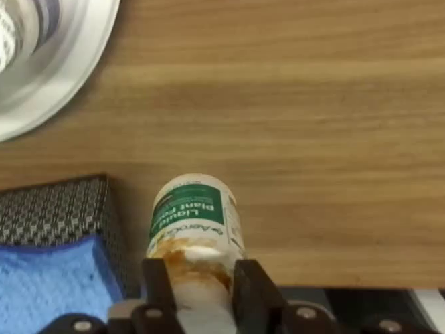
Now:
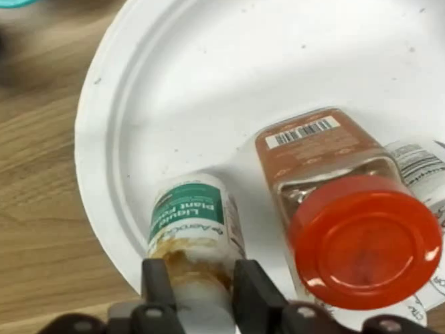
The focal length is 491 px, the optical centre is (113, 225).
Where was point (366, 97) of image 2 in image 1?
out of view
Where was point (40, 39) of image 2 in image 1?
out of view
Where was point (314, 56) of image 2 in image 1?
out of view
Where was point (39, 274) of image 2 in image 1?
out of view
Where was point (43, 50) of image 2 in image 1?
out of view
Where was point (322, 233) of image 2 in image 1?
out of view
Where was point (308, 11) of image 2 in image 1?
out of view
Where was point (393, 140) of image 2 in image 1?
out of view
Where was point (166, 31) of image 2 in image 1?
out of view
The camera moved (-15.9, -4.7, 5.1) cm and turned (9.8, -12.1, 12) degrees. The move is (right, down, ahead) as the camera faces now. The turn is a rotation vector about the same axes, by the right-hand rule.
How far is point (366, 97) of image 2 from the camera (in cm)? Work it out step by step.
Same point in image 1: out of view, so can't triangulate
Depth by eye ~ 23.4 cm
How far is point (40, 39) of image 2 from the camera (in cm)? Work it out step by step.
Same point in image 1: out of view, so can't triangulate
Depth by eye ~ 24.9 cm
